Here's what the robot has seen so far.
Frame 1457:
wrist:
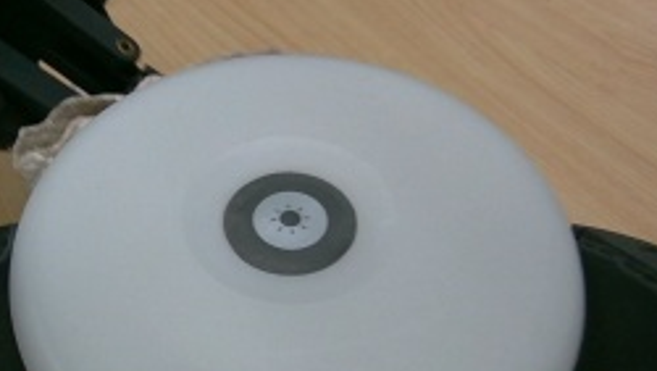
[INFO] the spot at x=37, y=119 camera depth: 5 inches
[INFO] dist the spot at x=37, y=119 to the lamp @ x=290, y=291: 4 inches
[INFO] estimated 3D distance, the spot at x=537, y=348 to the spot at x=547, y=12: 13 inches
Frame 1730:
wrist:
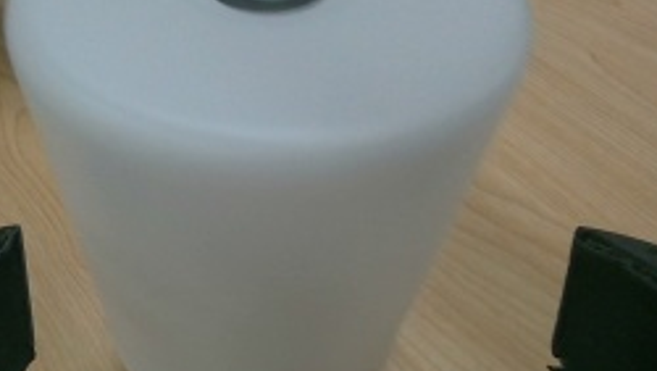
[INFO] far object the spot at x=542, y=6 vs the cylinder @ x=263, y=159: The spot at x=542, y=6
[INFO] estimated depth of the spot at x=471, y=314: 8 inches
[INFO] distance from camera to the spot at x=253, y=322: 4 inches
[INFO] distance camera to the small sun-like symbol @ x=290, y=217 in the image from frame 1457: 3 inches
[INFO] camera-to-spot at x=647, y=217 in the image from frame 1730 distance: 9 inches
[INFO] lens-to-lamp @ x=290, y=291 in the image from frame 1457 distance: 3 inches
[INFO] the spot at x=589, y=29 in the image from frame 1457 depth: 14 inches
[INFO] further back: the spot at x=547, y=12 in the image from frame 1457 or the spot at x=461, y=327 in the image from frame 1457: The spot at x=547, y=12 in the image from frame 1457
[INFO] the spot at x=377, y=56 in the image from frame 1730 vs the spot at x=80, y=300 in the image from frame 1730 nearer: The spot at x=377, y=56 in the image from frame 1730
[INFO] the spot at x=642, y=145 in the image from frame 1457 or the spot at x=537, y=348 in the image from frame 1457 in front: The spot at x=537, y=348 in the image from frame 1457
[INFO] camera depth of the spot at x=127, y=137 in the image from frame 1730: 3 inches
